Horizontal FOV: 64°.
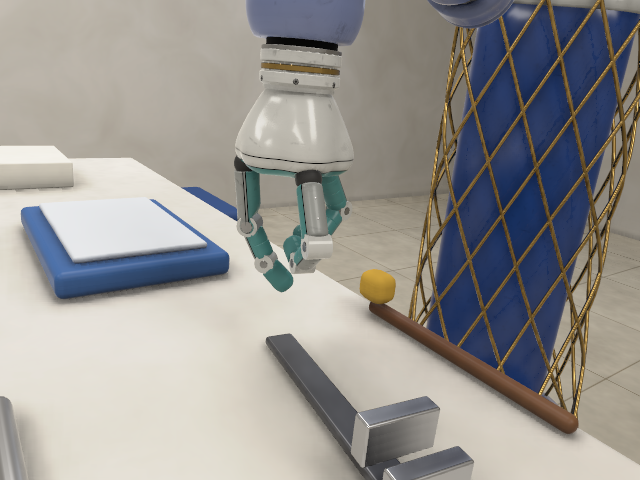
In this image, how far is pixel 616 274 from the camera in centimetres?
317.1

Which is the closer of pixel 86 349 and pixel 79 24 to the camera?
pixel 86 349

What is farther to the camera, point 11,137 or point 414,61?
point 414,61

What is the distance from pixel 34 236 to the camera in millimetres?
574

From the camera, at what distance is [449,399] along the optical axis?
38.8 centimetres

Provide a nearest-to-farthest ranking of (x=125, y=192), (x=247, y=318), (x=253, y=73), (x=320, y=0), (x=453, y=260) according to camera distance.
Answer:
(x=320, y=0), (x=247, y=318), (x=125, y=192), (x=453, y=260), (x=253, y=73)

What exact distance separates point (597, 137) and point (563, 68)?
181mm

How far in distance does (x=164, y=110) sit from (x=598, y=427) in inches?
113.05

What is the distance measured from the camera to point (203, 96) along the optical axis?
337.5 centimetres

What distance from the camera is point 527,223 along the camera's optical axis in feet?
3.81

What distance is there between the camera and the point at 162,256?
21.28 inches

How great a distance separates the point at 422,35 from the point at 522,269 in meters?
3.62

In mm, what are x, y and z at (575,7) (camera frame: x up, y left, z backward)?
(467, -513, -1022)

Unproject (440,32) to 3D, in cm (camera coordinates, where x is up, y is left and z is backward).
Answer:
(180.1, -104.6, -441.5)

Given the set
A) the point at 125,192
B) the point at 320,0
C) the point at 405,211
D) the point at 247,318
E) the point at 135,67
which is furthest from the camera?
the point at 405,211

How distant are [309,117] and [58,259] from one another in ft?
1.03

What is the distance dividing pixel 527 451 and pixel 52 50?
317.8 cm

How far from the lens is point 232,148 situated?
360.9 centimetres

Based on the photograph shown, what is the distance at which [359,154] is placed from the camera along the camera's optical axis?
4302mm

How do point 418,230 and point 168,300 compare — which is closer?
point 168,300

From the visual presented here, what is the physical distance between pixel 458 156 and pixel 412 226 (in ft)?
8.71

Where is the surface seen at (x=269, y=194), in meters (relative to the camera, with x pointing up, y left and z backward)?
(0.349, 0.388, -3.904)

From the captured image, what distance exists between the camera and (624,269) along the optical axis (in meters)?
3.28
